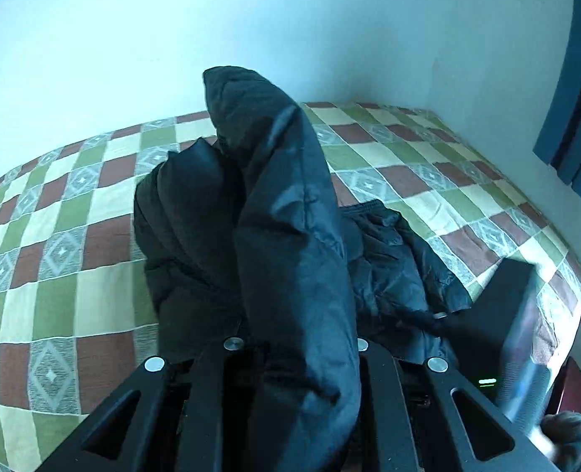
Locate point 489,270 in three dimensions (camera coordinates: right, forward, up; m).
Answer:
(0.348, 0.349, -0.062)

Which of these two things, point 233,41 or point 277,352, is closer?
point 277,352

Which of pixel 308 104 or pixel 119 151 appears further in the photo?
pixel 308 104

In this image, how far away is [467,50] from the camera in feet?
2.027

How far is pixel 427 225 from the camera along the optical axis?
42.1 cm

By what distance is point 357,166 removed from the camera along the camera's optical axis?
0.526 metres

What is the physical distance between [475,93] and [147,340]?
1167 mm

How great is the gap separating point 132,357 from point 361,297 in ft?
0.878

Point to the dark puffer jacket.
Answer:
(281, 220)

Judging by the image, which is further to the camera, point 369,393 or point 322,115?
point 322,115

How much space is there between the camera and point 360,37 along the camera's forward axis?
2.124 feet

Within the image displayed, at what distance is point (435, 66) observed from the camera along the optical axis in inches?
31.14

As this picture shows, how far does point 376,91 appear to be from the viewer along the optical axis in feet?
2.651

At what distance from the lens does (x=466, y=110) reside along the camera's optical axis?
742 millimetres

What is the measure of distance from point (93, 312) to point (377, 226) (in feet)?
1.337

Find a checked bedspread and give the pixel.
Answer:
(67, 254)

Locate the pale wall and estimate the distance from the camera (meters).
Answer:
(172,45), 0.499 meters

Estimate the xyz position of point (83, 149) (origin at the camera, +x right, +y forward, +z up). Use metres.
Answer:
(-0.573, 0.512, 0.235)

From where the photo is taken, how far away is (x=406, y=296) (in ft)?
0.845

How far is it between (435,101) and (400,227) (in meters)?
0.909
